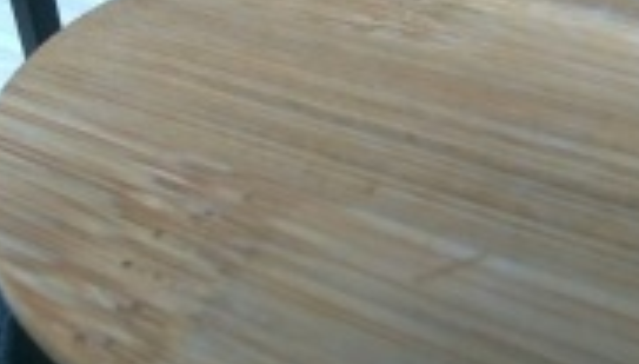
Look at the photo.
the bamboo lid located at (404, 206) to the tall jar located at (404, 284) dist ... 0.009 m.
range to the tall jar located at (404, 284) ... 0.060 m.
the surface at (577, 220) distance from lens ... 0.065 m.
